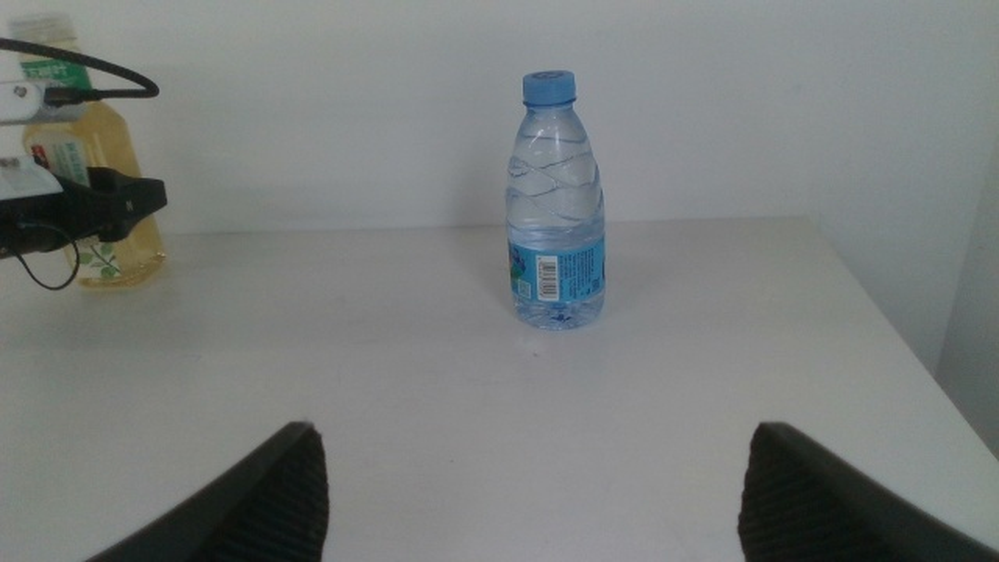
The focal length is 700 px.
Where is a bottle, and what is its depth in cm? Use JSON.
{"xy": [553, 174], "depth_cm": 44.4}
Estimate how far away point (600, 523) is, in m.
0.33
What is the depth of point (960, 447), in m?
0.36
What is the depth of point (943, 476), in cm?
34.6
